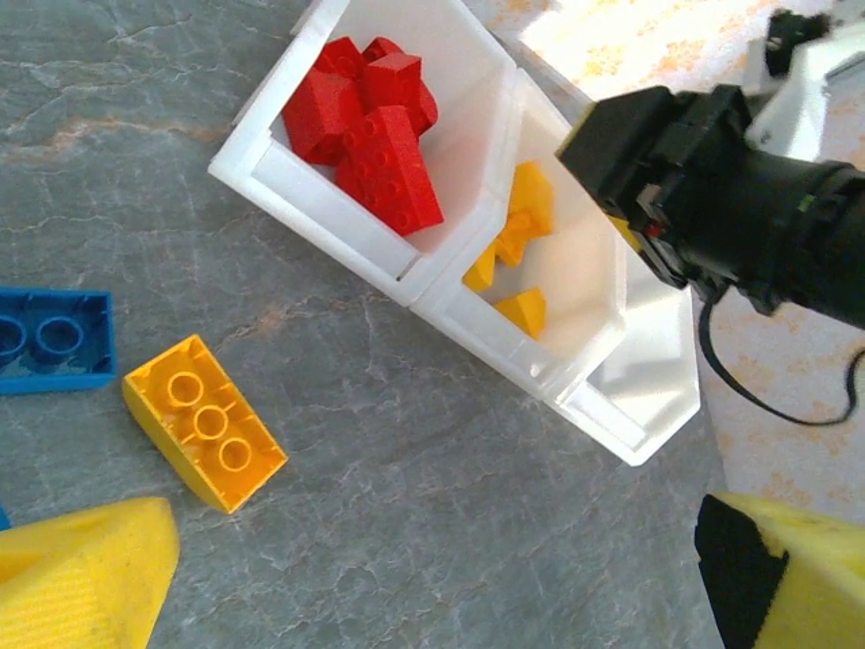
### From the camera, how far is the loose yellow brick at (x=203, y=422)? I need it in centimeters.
20.5cm

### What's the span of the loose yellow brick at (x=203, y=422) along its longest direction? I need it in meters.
0.064m

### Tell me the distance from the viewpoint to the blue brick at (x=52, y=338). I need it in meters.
0.181m

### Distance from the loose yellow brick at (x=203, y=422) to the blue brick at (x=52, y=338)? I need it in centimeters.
5.9cm

